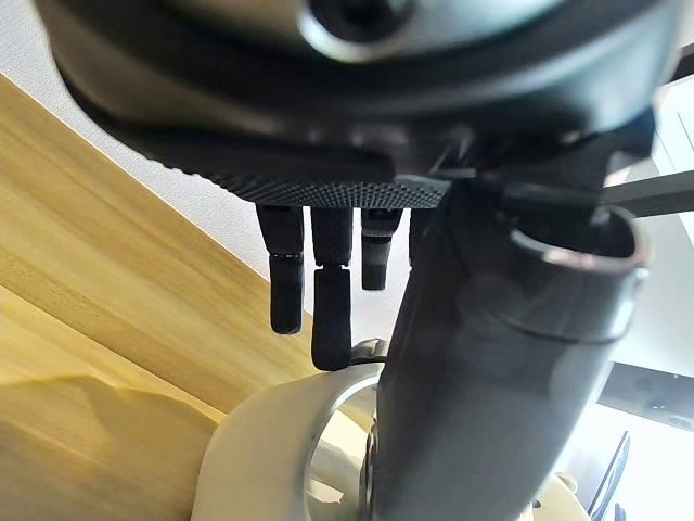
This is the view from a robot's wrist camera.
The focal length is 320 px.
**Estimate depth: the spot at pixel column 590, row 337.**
49 mm

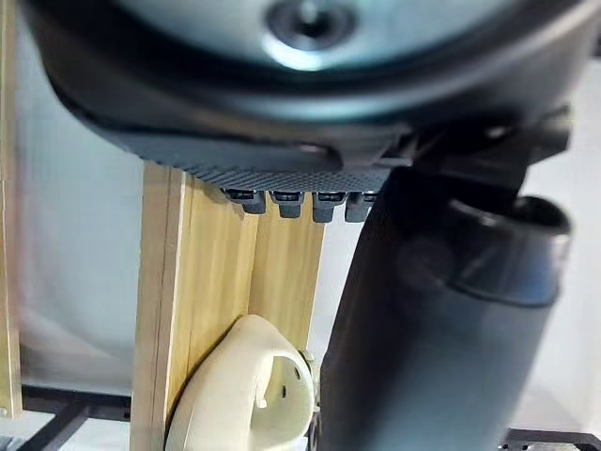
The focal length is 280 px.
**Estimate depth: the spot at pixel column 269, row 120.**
51 mm

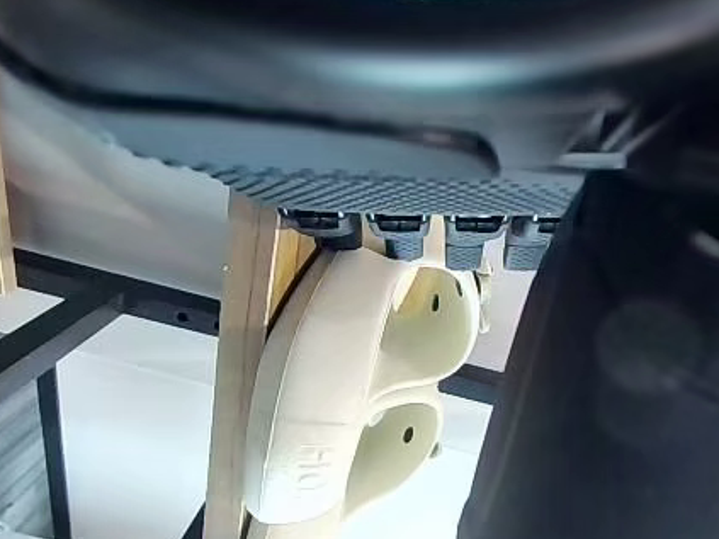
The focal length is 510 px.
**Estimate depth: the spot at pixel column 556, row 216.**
71 mm

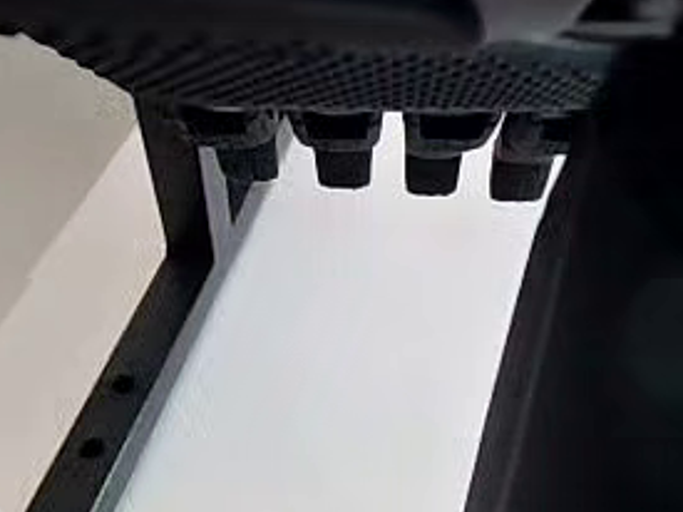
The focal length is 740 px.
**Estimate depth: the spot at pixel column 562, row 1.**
52 mm

